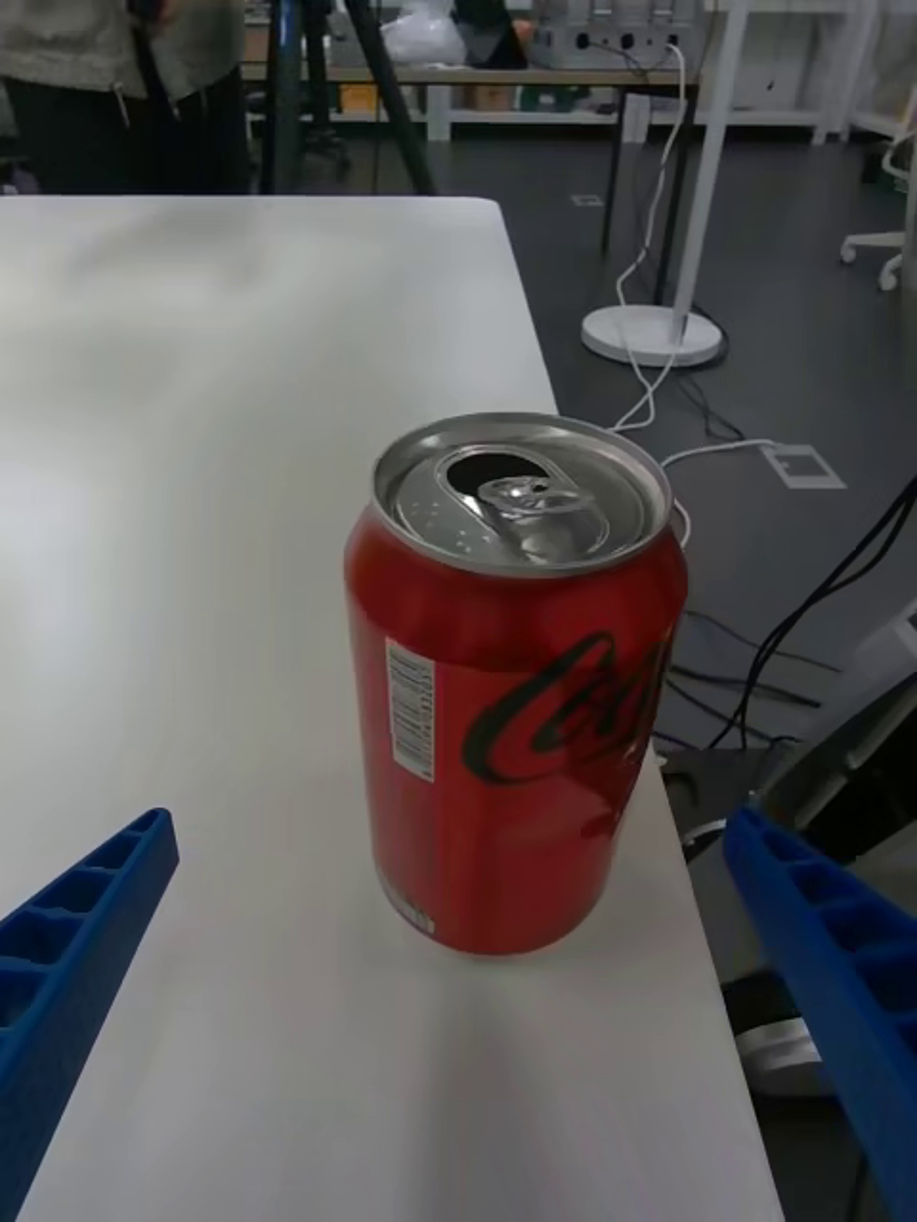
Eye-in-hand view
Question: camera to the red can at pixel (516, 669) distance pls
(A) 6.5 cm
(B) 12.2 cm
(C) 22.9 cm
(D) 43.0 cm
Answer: B

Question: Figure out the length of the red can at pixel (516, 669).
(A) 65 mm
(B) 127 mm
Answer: B

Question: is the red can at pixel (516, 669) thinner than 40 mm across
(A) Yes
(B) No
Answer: B

